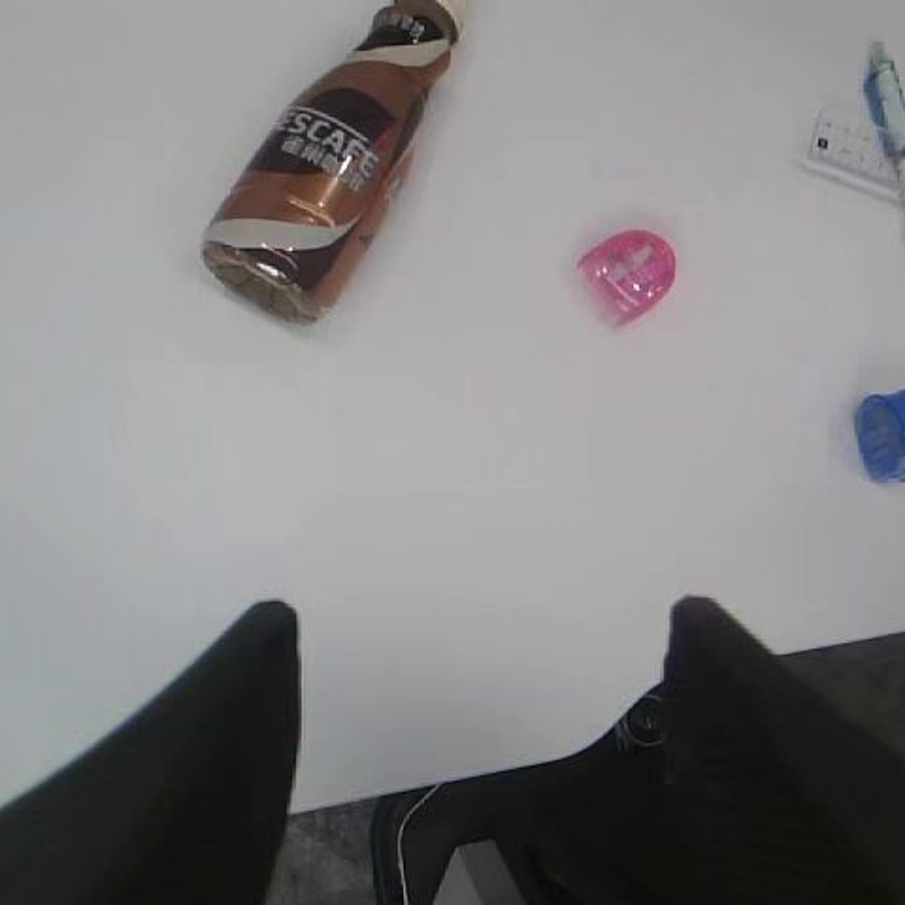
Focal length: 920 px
Please estimate how far the coffee bottle lies ahead of the gripper tips along its pointing axis. 273 millimetres
The coffee bottle left of the gripper? Yes
Compute the up-down displacement of the coffee bottle from the gripper's pointing axis in the end effector's frame. Up: 36 millimetres
